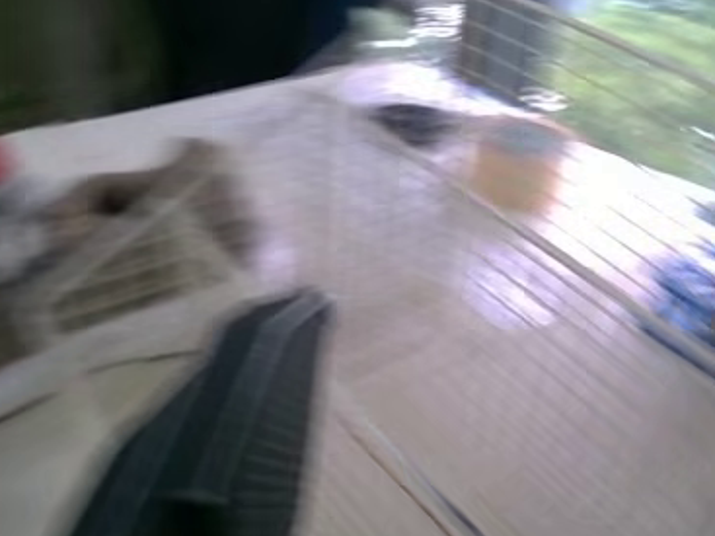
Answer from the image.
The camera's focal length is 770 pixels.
What's the depth to pixel (513, 523) in centimetres?

About 34.1 cm

If I'm looking through this camera, how far away is pixel (651, 344) in centimetres?

About 44.7 cm

Estimate the distance between the camera and pixel (182, 279). Measure in centimetres.

About 44.8 cm

Measure the straight-line distance from pixel (182, 279) to pixel (205, 423). Measure in centimetres.

About 38.6 cm

depth of pixel (205, 423)
Measure in centimetres.

About 7.1 cm

